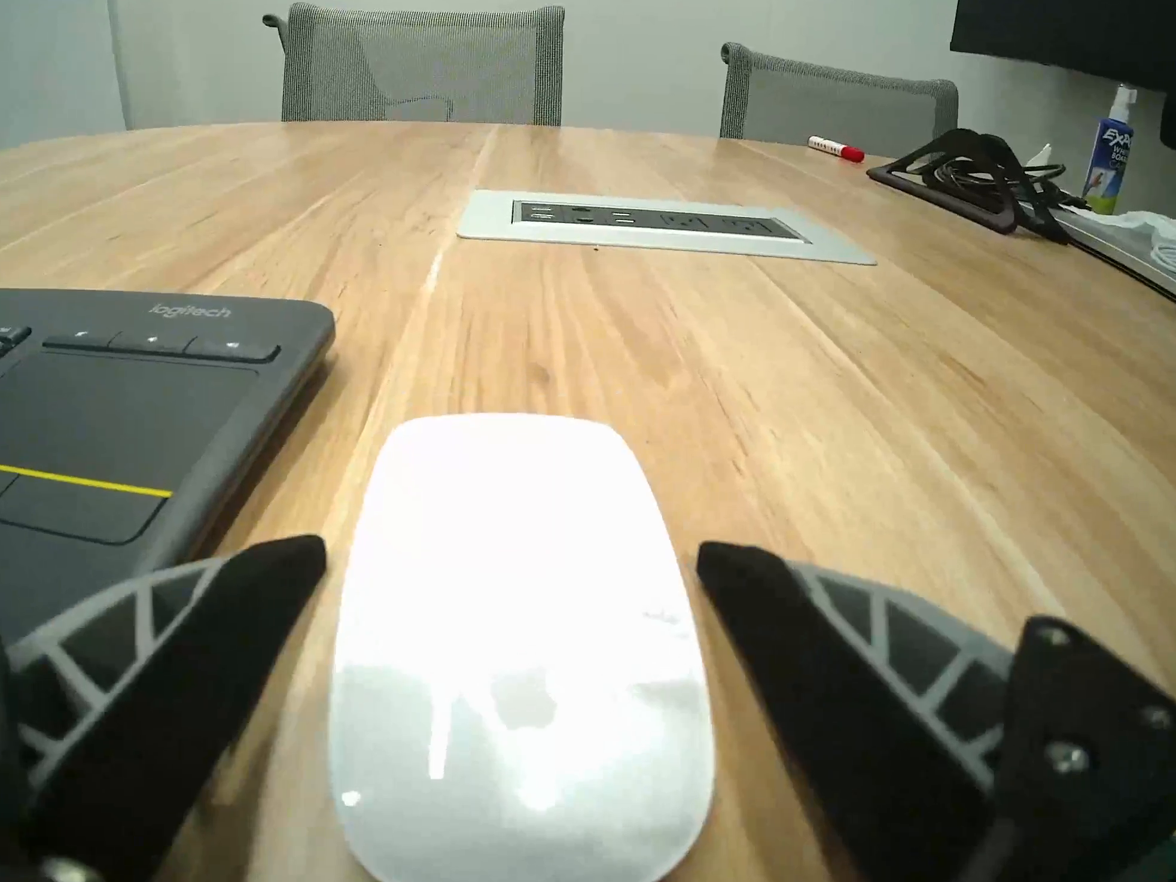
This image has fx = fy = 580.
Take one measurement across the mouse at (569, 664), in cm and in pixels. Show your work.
True size: about 5.8 cm
Endpoints: (332, 664), (703, 664)
Size in the image = 703 - 332 = 371 px
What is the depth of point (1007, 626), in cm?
10.6
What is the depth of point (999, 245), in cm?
41.4
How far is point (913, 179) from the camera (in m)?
0.62
